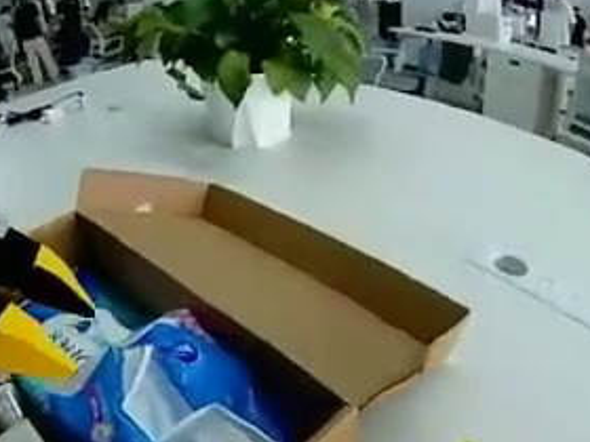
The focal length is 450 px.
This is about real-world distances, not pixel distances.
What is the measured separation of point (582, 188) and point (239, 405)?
28.35 inches

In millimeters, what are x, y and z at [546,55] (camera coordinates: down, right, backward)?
(-1381, 2034, -2957)

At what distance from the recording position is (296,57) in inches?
24.40

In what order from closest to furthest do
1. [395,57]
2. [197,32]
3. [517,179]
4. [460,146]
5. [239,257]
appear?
[239,257] → [197,32] → [517,179] → [460,146] → [395,57]

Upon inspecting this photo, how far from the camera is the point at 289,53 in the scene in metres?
0.61

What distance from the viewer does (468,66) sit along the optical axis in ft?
14.02

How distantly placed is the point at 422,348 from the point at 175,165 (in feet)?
1.60

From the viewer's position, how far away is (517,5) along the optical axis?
4.87 meters

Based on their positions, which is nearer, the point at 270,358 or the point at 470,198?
the point at 270,358

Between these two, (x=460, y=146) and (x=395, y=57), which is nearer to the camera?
(x=460, y=146)

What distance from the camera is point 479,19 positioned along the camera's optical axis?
11.038 feet

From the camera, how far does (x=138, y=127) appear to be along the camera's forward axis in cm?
87.0

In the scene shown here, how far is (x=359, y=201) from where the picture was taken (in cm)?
56.3

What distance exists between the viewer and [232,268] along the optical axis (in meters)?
0.36

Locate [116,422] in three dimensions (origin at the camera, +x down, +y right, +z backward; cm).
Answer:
(9.4, -8.3, -18.1)

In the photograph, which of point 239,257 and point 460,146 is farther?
point 460,146

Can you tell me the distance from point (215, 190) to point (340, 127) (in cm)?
42.8

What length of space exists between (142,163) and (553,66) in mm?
2937

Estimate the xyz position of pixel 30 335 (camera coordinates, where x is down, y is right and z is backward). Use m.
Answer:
(0.049, -0.118, -0.169)

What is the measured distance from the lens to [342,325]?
304 millimetres

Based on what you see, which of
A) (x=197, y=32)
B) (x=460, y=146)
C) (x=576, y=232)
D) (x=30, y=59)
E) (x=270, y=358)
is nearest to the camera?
(x=270, y=358)

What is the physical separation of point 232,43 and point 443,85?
4.19 m

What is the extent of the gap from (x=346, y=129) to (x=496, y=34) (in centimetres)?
325.1
